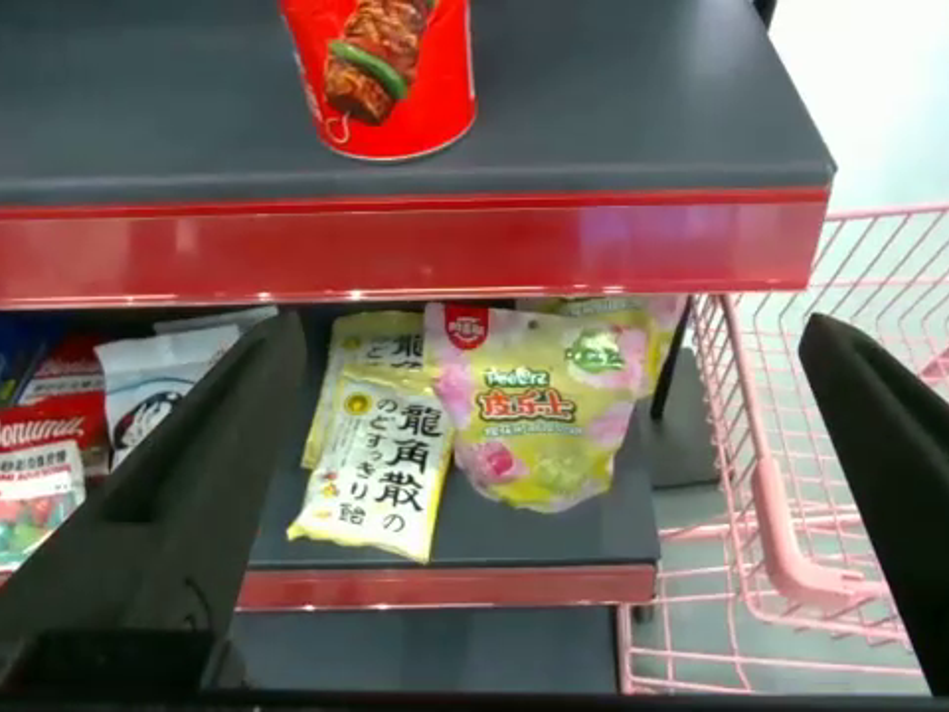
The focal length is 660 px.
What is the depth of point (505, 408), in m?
0.527
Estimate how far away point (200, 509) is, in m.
0.083
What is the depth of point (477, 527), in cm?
59.9
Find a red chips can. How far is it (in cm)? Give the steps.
Location: (380, 48)
Opposite edges: (303, 80), (471, 80)
Apparent span = 471 − 303 = 168 px
Real span ≈ 5.8 cm
Depth = focal length × real span / apparent span = 660 × 5.8 / 168 = 22.8 cm
